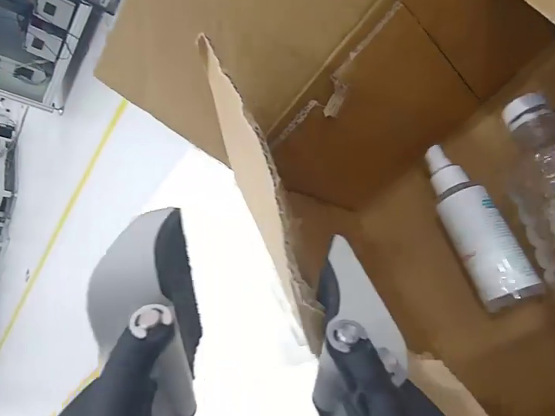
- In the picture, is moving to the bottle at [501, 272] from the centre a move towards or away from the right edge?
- towards
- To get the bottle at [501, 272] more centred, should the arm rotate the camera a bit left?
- no
